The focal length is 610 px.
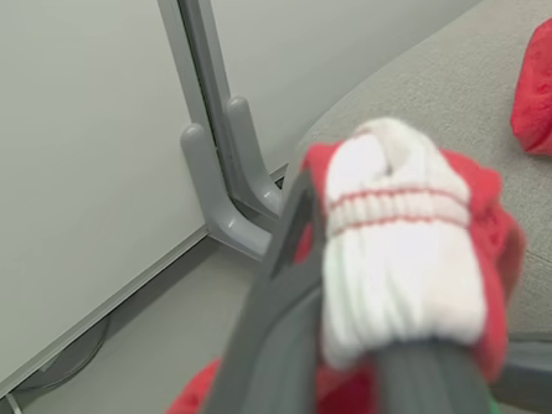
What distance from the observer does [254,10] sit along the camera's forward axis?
0.817 meters

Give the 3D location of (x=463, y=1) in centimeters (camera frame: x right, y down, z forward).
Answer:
(39.4, -43.1, 119.3)

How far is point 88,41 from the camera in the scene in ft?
2.193

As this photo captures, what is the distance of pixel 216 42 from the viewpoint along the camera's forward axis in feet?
2.594

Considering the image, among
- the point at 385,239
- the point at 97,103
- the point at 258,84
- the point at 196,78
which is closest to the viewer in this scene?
the point at 385,239

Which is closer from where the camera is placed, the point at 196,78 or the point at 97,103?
the point at 97,103

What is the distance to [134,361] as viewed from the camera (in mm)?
845

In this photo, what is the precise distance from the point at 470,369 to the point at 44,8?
65.0cm

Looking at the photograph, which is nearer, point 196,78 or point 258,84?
point 196,78

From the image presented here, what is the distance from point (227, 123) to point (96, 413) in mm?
402

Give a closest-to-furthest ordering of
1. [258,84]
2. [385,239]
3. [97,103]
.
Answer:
[385,239], [97,103], [258,84]

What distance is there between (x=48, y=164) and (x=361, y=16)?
555 millimetres

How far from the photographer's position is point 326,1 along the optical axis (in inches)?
35.70

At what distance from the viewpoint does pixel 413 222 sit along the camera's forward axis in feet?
0.230

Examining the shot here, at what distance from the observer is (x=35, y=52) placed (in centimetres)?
63.5

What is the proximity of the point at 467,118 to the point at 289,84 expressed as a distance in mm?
451

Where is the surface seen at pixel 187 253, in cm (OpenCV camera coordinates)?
(-13.3, 7.1, 97.9)

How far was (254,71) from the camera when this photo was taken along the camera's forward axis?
86.0 centimetres

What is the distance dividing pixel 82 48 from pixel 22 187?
16.2 centimetres

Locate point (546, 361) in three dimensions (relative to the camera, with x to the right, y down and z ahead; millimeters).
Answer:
(64, 37, 139)

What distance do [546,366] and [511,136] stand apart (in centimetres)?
37.7

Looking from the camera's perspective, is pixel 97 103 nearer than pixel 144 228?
Yes

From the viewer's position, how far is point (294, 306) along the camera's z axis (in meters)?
0.074
